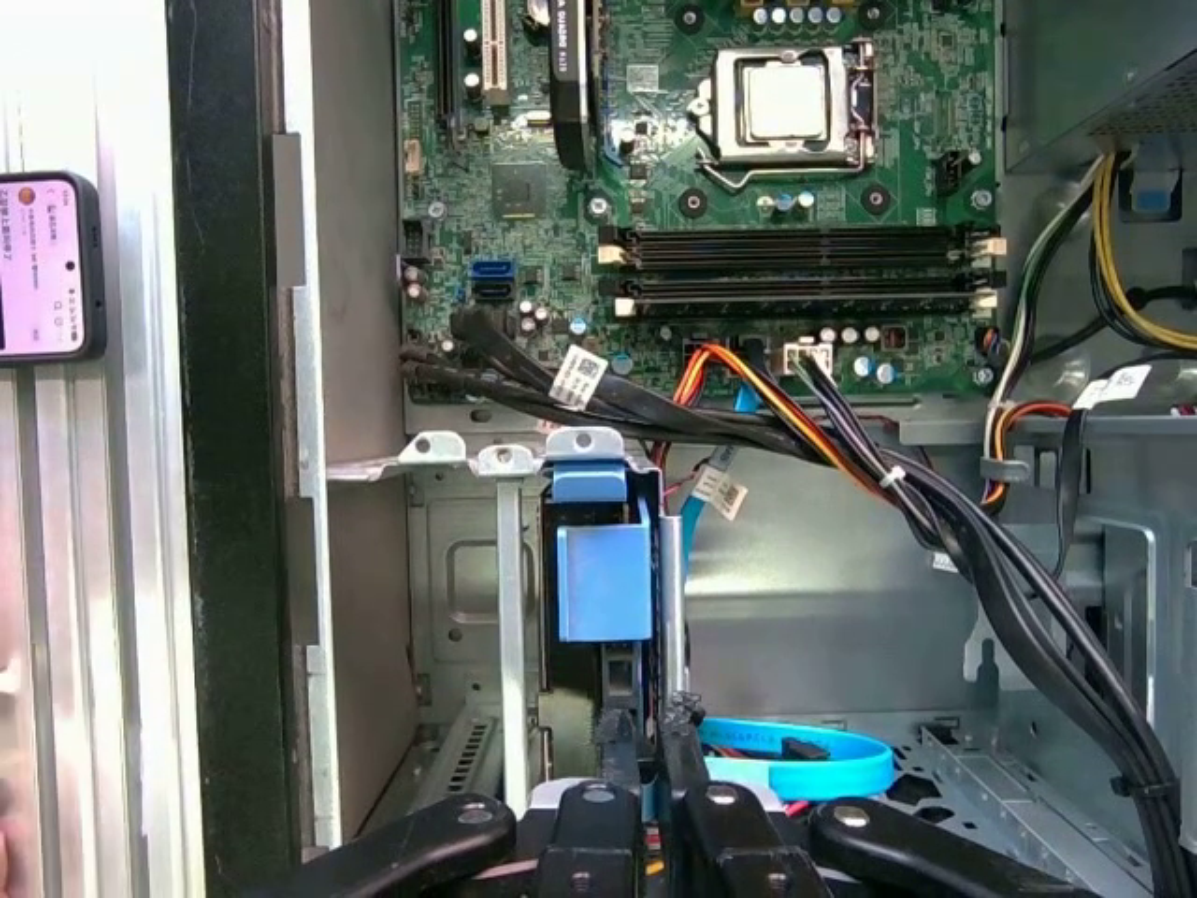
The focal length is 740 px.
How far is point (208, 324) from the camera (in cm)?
14.9
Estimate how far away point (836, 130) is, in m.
0.298
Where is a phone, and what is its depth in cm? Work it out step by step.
Location: (42, 262)
Endpoints: (53, 173), (53, 360)
Size in pixels = 360 − 173 = 187 px
Real size ≈ 7.8 cm
Distance from the camera = focal length × real size ÷ size in pixels = 740 × 7.8 ÷ 187 = 30.9 cm
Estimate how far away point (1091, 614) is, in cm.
31.3
